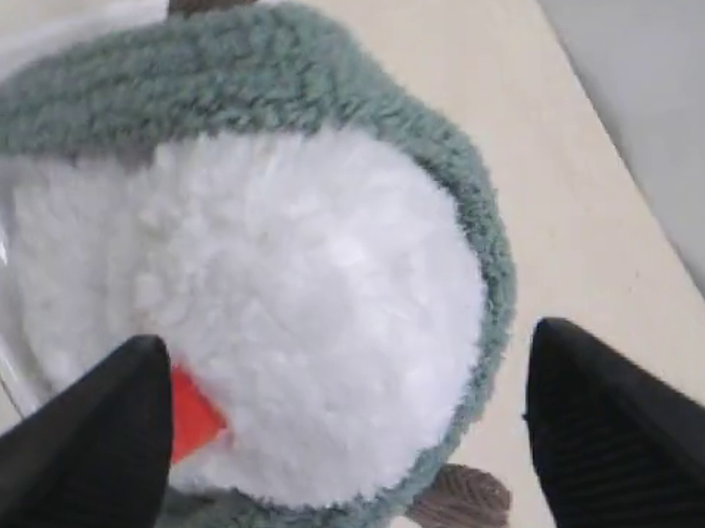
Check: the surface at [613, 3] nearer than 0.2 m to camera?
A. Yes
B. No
B
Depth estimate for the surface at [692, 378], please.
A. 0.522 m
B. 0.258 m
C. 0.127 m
A
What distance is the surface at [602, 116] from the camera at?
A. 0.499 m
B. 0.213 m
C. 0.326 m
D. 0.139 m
A
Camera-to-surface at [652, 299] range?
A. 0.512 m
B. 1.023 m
A
